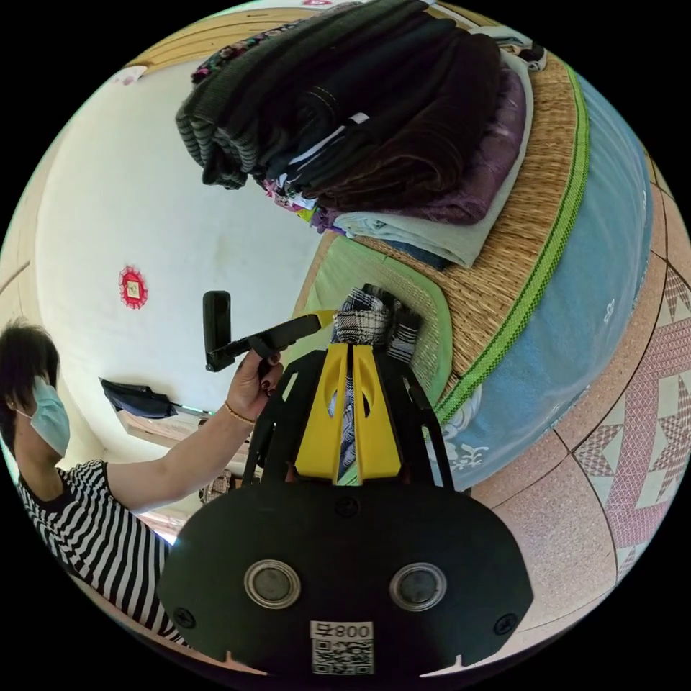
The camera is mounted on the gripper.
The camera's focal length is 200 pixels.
Input: Need depth of the point at (400, 532) from the camera. Use cm.
Output: 3.9
Input: Give the 3D distance separating the point at (212, 410) and the point at (240, 405). Use cm.
Output: 179.4
Input: Estimate the distance that separates the point at (400, 532) and the point at (448, 437). Use cm.
Output: 15.7
Input: Where along the depth axis is the point at (212, 410), counting from the camera in cm?
Output: 161.4
Input: Which has the larger distance to the camera, the point at (448, 437) or the point at (320, 532)?
Output: point at (448, 437)
